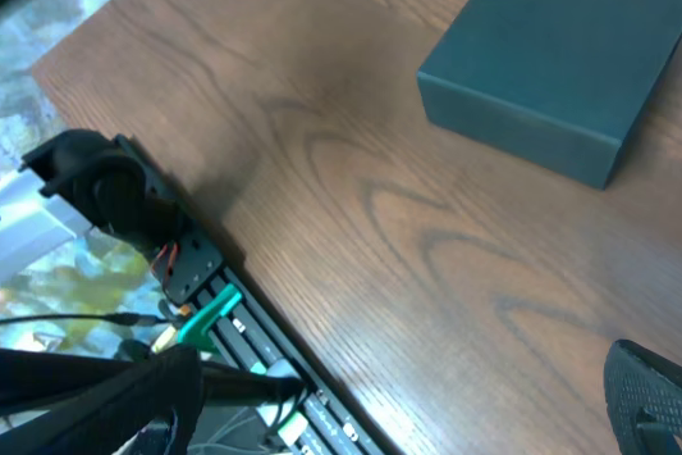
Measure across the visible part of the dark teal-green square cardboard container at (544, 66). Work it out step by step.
True size ≈ 19.7 cm
Edge pixels: (458, 16), (650, 92)
Size in the image = √((650 - 458)² + (92 - 16)²) = 206 px
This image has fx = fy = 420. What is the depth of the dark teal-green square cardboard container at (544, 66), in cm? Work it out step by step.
Depth = focal length × true size / size in the image = 420 × 19.7 / 206 = 40.2 cm
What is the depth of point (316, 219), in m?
0.47
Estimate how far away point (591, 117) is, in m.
0.34
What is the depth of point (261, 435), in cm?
37.9
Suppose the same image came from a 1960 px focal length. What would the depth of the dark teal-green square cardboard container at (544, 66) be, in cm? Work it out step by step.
Depth = focal length × true size / size in the image = 1960 × 19.7 / 206 = 187.4 cm
